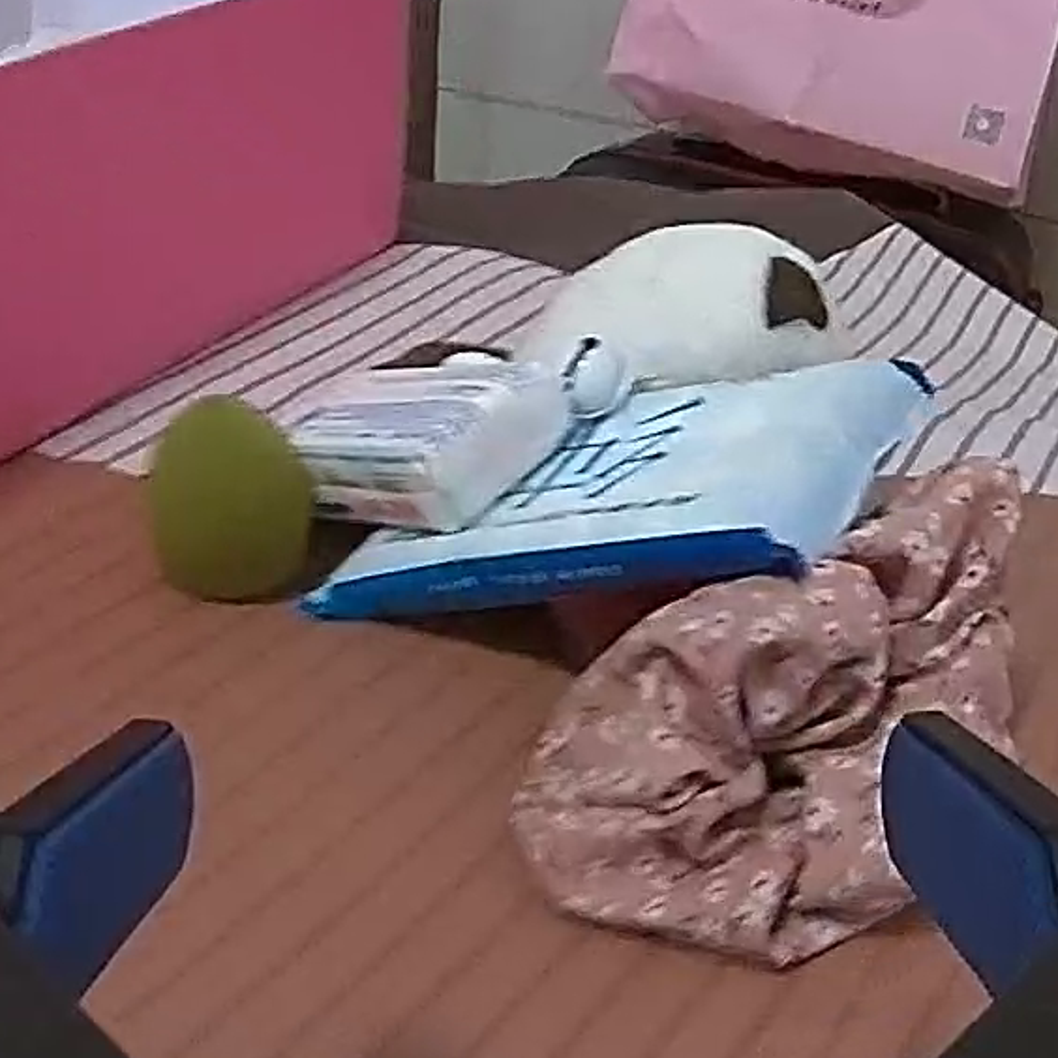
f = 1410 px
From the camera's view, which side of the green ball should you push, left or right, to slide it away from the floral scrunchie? right
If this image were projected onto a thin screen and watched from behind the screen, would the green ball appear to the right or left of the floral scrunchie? right
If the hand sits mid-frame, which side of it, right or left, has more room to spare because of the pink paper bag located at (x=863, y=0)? left
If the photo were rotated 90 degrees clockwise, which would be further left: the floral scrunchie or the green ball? the floral scrunchie
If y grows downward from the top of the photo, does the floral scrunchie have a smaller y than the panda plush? no
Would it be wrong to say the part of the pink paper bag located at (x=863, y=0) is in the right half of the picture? no
